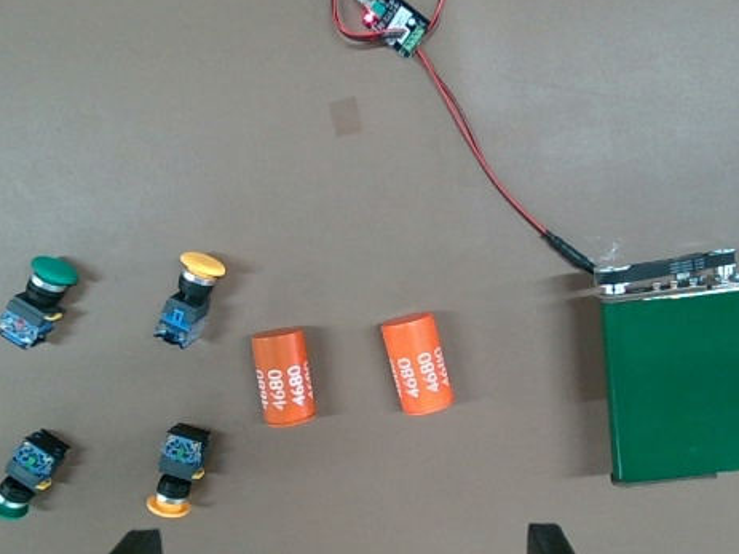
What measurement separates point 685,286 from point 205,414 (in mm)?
434

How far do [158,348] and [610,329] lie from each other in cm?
39.7

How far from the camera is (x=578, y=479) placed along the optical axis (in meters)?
0.56

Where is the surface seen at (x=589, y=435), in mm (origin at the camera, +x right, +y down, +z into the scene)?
(203, 145, 556)

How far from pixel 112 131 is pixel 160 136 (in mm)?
43

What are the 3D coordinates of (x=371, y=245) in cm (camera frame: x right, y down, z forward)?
(0.2, -2.8, 55.2)

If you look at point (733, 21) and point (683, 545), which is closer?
point (733, 21)

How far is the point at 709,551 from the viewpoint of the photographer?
558mm

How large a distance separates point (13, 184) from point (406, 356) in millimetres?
385

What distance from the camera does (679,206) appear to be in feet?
1.74

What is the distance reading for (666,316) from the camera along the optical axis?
0.47m

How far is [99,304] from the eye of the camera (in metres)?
0.57

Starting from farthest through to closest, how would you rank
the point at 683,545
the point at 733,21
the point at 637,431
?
the point at 683,545 → the point at 733,21 → the point at 637,431

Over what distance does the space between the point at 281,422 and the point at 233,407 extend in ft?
0.23

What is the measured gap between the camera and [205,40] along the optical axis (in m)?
0.54

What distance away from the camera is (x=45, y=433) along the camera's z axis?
0.58 metres

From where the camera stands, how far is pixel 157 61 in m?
0.55

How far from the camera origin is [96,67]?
0.55m

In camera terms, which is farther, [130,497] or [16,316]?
[130,497]

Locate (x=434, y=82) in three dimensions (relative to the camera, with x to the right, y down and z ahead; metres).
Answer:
(0.056, -0.165, 0.533)

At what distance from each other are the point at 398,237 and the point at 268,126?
5.81 inches

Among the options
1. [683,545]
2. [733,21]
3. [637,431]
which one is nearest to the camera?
[637,431]
